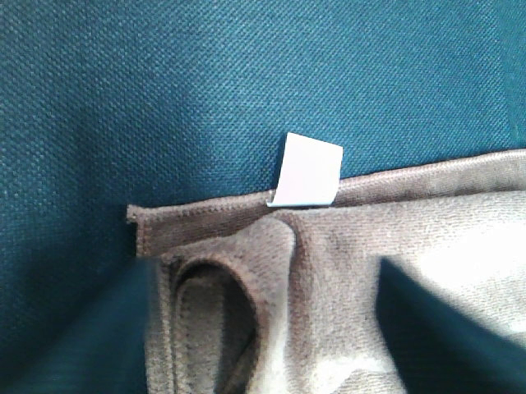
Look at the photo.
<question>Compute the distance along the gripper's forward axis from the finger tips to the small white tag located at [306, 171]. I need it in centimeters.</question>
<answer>about 6.7 cm</answer>
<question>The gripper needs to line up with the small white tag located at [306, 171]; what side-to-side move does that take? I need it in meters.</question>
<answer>0.021 m to the right</answer>
